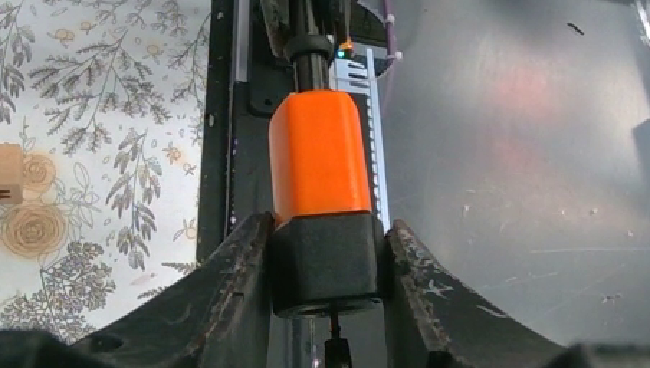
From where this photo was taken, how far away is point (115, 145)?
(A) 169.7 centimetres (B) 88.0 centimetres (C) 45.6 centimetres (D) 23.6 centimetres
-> C
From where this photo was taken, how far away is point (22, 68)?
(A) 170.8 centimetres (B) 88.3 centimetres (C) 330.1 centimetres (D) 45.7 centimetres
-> D
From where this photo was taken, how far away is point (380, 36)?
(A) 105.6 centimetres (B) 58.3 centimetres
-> B
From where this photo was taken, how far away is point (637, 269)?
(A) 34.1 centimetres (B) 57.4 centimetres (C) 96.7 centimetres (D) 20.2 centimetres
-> B
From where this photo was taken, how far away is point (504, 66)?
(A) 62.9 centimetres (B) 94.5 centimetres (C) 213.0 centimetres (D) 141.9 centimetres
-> A
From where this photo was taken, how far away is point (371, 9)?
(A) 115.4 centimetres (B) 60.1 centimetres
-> B
